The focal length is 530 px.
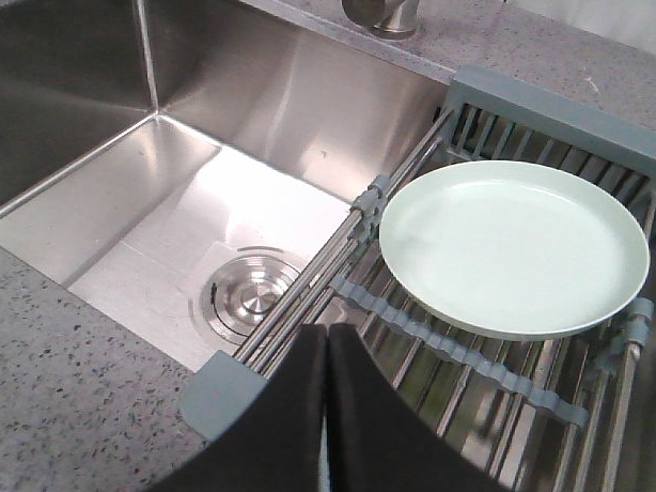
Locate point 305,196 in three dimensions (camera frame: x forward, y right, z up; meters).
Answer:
(0.606, -0.026, 0.057)

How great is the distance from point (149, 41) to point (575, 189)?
49.2cm

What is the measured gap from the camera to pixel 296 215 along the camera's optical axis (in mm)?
586

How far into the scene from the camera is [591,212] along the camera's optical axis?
37.8 cm

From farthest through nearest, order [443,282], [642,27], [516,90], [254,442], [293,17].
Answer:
[642,27] > [293,17] > [516,90] > [443,282] > [254,442]

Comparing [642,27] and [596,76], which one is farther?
[642,27]

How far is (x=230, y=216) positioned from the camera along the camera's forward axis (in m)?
0.58

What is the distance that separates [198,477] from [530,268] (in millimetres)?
338

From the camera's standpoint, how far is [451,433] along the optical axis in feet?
1.07

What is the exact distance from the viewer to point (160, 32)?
1.966 feet

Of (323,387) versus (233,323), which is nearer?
(323,387)

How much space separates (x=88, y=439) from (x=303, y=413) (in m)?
0.17

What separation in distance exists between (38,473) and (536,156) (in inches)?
15.93

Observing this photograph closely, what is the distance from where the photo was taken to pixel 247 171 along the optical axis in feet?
2.06

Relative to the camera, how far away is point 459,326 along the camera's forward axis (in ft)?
1.06

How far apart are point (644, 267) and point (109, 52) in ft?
1.81

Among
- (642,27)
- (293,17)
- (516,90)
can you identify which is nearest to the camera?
(516,90)

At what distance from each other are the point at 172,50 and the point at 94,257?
0.833 feet

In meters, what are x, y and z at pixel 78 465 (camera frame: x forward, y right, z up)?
(0.212, -0.098, -0.086)

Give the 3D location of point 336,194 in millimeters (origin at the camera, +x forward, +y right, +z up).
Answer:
(601, 9, 59)

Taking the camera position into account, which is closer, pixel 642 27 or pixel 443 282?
pixel 443 282

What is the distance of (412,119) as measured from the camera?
1.629 feet

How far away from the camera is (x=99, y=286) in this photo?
50.4 cm
